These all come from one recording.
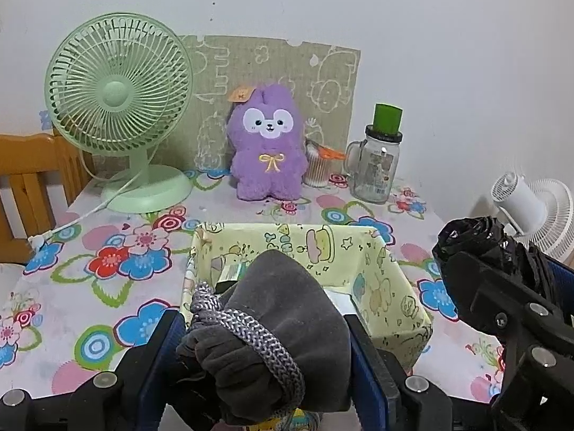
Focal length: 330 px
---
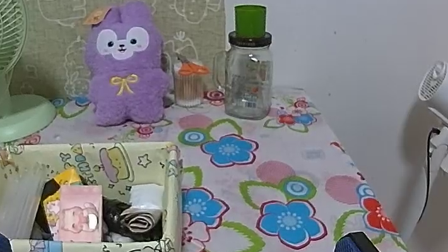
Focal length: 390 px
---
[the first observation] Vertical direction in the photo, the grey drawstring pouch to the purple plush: up.
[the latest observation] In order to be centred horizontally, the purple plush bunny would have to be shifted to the right.
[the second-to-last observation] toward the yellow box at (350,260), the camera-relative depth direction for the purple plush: closer
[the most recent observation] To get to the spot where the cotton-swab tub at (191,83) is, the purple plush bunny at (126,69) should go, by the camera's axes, 11 centimetres right, 2 centimetres down and 5 centimetres forward.
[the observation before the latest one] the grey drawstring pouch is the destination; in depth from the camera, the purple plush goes closer
